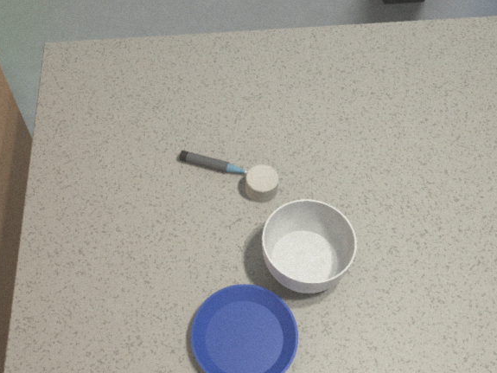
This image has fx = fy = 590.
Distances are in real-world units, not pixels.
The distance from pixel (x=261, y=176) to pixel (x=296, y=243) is 4.4 inches.
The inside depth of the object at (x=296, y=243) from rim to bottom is 2.4 inches.
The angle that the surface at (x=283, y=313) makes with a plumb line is 50°.
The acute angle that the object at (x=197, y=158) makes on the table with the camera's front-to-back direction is 76°.
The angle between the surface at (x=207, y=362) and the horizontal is 39°.
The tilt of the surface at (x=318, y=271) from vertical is 90°.
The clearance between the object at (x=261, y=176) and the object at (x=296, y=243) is 1.9 inches.
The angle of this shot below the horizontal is 57°.
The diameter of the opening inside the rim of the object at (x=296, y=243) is 4.8 inches.
